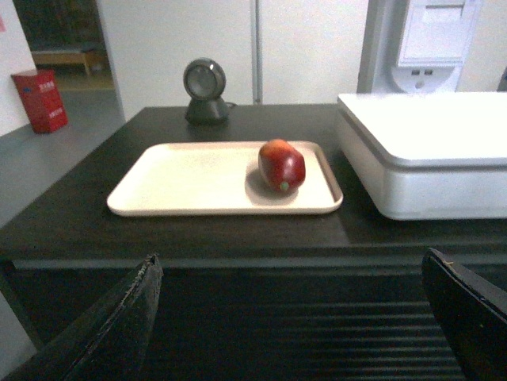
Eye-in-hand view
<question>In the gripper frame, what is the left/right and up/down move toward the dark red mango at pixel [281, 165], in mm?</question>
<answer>19 mm to the right / 101 mm down.</answer>
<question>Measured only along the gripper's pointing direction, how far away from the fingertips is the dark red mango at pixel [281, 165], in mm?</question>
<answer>291 mm.</answer>
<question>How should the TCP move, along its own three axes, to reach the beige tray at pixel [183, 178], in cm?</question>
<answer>12.3 cm to the left / 15.1 cm down / 35.1 cm forward.</answer>
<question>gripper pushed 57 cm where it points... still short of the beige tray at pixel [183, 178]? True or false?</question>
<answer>False.</answer>
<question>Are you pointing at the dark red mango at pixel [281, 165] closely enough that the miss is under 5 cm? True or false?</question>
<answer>False.</answer>
